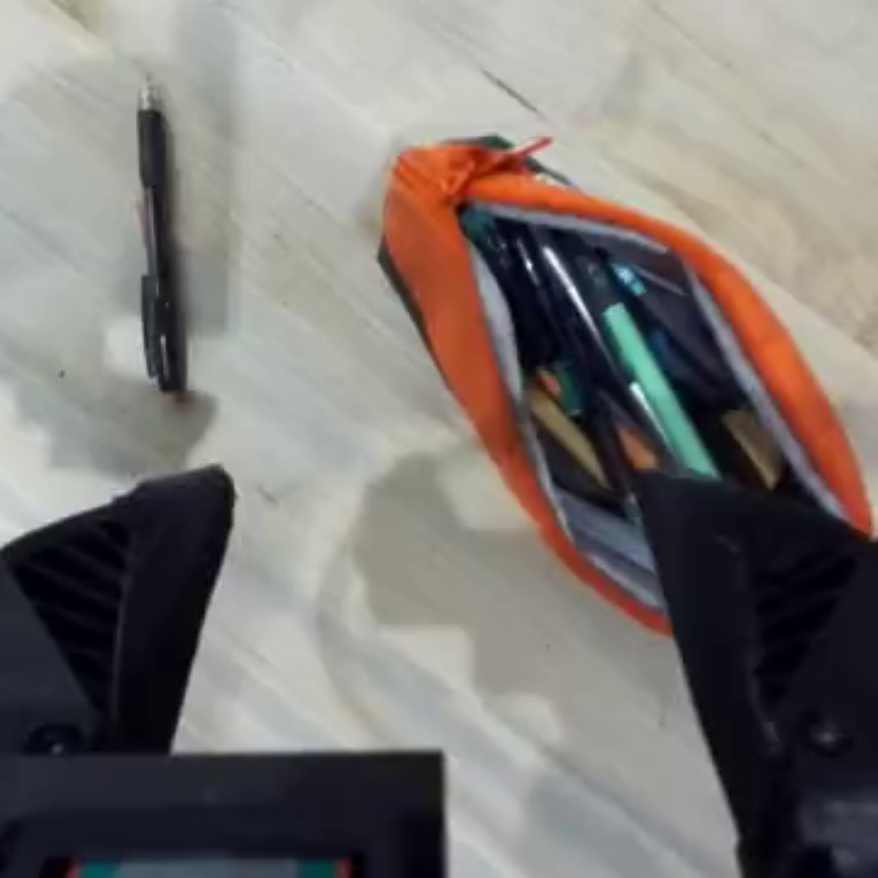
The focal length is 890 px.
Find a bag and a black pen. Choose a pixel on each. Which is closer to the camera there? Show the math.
Bag: pixel (469, 220), depth: about 30.8 cm
Black pen: pixel (159, 245), depth: about 40.4 cm
Depths: 30.8 < 40.4
Answer: bag
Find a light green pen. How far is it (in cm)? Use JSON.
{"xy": [645, 379], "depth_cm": 34.7}
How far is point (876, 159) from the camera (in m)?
0.376
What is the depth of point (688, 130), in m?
0.383
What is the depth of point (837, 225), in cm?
37.8
